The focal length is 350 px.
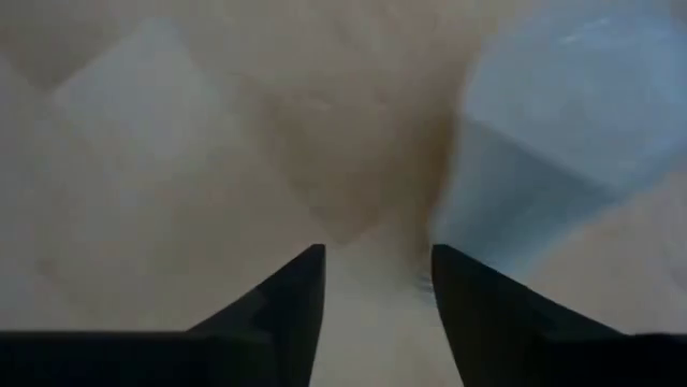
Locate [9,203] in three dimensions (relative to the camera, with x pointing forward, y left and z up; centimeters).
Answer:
(11.7, 11.4, -0.3)

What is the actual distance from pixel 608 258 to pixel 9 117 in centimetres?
24.0

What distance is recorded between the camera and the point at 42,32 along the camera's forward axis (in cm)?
10.8

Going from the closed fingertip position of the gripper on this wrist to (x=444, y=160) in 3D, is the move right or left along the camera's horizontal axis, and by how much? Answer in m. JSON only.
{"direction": "right", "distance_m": 0.028}

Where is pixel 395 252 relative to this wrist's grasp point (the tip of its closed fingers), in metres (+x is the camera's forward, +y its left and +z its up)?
(0.033, -0.010, -0.005)

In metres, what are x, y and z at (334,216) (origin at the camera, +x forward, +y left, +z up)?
(0.136, 0.004, -0.008)

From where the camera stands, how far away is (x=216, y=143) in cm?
12.2

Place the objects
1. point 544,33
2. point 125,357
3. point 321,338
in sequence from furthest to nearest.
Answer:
point 321,338 > point 544,33 > point 125,357

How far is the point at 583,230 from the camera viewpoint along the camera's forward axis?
0.153m

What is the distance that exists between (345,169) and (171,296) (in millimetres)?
82

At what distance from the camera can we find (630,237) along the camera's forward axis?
0.157m

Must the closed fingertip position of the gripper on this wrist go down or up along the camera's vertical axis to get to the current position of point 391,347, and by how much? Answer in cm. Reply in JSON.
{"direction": "down", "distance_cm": 4.7}

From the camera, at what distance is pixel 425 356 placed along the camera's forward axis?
154 mm

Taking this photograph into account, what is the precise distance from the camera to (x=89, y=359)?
0.036 metres

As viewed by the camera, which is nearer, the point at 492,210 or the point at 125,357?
the point at 125,357

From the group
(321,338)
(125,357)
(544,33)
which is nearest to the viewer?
(125,357)

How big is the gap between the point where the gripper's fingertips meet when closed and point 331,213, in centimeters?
3.3

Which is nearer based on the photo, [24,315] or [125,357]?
[125,357]

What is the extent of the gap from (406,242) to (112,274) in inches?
4.41

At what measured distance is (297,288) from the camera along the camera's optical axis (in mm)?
74

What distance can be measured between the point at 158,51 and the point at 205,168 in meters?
0.042

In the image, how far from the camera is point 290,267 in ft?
0.287

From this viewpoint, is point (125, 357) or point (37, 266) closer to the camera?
point (125, 357)

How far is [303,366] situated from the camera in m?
0.077

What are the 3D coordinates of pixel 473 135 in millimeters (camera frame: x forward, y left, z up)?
(127, -47, 22)

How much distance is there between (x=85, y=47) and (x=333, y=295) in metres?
0.122
